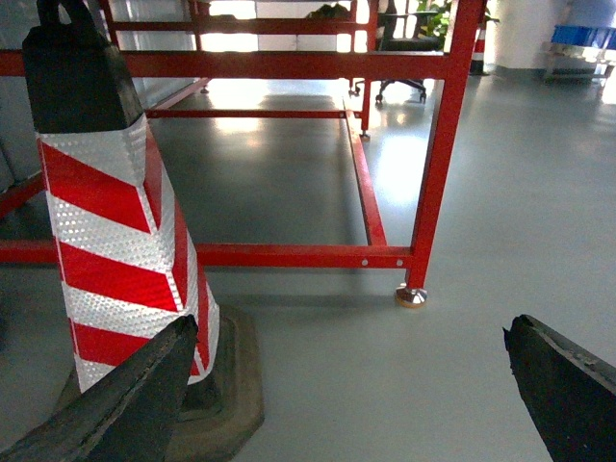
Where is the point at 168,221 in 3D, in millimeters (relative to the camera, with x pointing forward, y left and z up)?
(578, 219, 25)

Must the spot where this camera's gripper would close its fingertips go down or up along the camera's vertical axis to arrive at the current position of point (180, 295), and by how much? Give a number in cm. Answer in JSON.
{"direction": "down", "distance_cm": 6.4}

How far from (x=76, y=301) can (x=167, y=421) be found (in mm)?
552

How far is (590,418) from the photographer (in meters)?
0.075

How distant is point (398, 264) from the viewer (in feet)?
2.953

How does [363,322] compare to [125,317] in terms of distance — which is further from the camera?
[363,322]

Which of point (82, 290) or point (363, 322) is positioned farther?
point (363, 322)

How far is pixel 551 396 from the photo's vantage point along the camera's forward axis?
0.278 ft

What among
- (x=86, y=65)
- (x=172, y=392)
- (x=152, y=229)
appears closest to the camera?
(x=172, y=392)

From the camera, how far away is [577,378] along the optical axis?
0.078 meters

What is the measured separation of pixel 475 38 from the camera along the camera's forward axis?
2.097 feet

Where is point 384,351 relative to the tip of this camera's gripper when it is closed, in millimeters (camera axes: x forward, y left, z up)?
(736, -140, -223)

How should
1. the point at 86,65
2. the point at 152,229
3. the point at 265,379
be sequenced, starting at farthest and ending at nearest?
the point at 265,379, the point at 152,229, the point at 86,65

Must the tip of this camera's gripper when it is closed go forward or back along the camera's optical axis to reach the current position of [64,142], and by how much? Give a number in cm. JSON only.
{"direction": "forward", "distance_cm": 35.9}

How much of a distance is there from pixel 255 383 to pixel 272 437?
0.103 m

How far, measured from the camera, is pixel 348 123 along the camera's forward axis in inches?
75.10

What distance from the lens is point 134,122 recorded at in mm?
502

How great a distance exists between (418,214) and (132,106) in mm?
600

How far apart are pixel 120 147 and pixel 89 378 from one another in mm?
369

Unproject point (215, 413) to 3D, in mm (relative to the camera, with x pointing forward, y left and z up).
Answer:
(674, 176, -307)

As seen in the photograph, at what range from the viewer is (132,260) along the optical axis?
0.533 meters

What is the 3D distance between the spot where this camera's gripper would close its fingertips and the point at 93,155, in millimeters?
481

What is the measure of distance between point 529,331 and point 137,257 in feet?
1.744

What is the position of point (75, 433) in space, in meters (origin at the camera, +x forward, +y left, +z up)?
(0.061, 0.038, -0.031)

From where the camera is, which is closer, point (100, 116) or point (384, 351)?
point (100, 116)

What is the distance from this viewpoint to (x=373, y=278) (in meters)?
1.057
